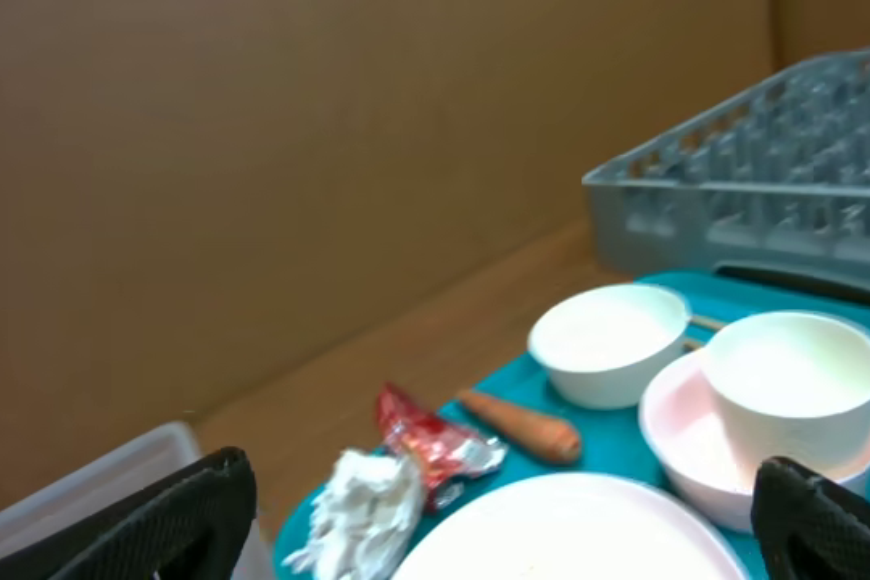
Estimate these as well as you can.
Would the small white cup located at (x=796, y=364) be too far for the gripper if its fingertips can move just 17cm? Answer yes or no.
=> yes
Which is closer to the tips of the gripper's fingers, the pale pink bowl located at (x=682, y=427) or the plate located at (x=566, y=524)?
=> plate
